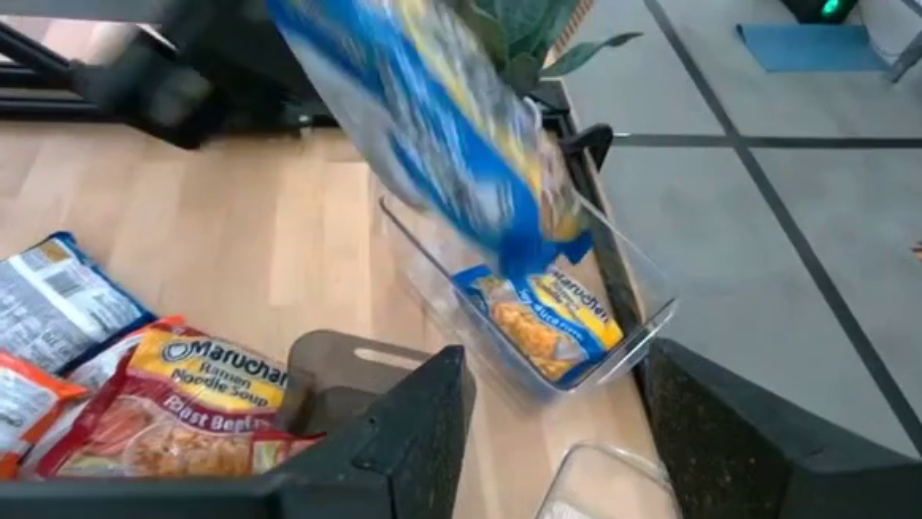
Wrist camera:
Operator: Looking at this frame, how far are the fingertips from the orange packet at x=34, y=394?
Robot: 416 mm
